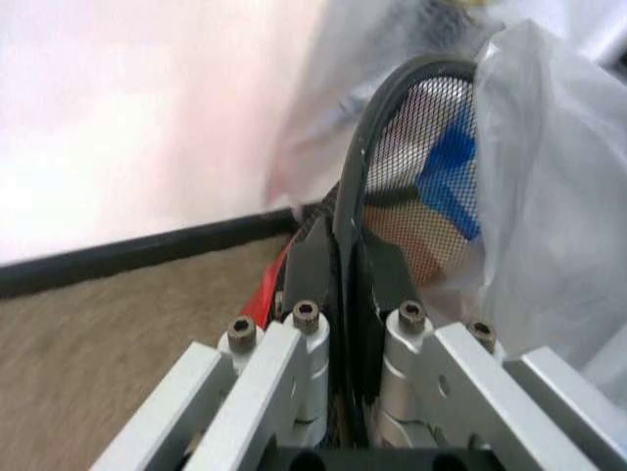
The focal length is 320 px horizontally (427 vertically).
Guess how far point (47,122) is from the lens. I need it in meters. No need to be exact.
0.24
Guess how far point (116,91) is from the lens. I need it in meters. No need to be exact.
0.25
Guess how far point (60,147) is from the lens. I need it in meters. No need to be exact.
0.26
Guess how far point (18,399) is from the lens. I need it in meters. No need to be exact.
0.34
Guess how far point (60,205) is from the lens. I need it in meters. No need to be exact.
0.30
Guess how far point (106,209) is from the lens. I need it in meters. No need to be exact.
0.33
